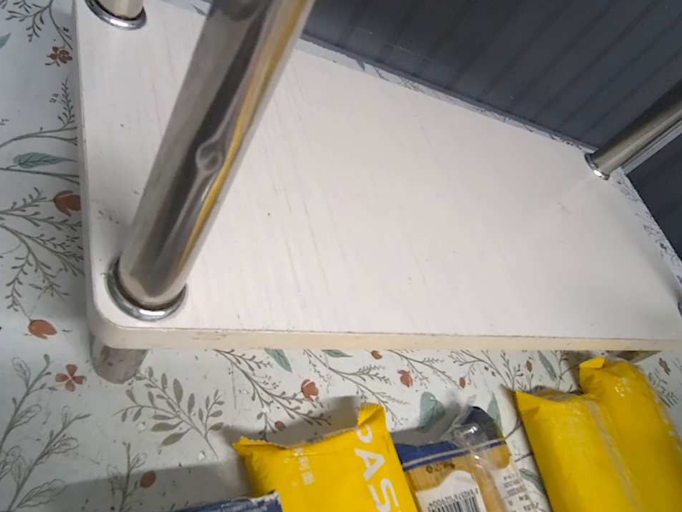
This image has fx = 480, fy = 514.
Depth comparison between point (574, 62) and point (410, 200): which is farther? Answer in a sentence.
Point (574, 62) sits farther back.
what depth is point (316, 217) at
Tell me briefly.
25.5 centimeters or so.
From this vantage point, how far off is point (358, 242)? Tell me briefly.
About 26.4 centimeters.
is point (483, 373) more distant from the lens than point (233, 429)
Yes
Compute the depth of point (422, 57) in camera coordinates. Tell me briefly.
62.2 centimeters or so.
